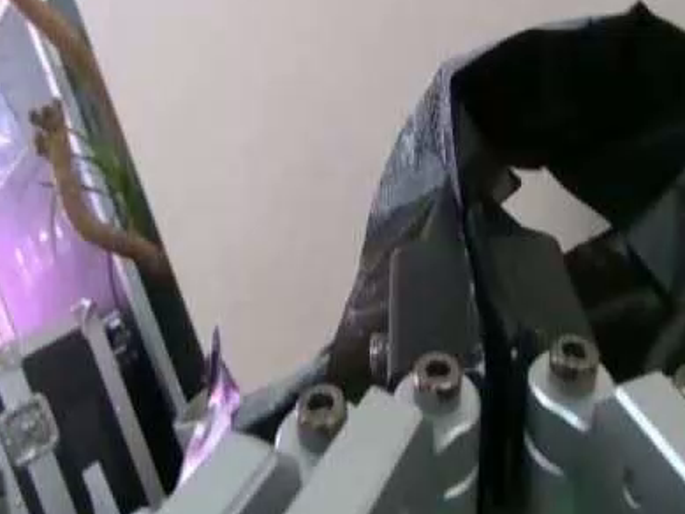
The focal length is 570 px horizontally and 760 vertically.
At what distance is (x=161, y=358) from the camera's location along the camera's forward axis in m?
1.506

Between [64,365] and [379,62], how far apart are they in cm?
86.2

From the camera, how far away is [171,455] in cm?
128.1

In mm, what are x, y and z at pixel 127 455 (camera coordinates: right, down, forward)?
(-416, 288, 1178)

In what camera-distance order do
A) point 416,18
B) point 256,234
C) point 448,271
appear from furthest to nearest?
point 256,234, point 416,18, point 448,271

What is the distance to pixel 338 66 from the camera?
0.558 meters

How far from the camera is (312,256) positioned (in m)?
0.644

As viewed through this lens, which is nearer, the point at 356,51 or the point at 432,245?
the point at 432,245

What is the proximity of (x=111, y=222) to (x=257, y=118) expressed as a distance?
70.4cm

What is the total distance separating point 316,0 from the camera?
0.555 metres

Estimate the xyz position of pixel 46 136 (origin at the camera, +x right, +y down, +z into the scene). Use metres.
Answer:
(-0.586, -0.183, 1.190)

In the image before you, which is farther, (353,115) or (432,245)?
(353,115)

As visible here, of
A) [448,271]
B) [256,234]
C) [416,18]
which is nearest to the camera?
[448,271]

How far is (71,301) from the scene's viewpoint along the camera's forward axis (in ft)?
5.229

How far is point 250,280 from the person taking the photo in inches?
28.33

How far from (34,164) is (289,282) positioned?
1.154 metres

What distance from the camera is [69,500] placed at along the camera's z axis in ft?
3.634

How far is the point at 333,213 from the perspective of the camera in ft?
2.001

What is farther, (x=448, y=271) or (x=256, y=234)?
(x=256, y=234)

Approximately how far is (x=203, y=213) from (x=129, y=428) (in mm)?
583

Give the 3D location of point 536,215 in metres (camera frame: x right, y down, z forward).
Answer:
(0.161, -0.026, 0.460)

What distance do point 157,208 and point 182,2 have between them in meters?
0.222

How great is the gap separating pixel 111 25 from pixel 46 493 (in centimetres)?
67.1
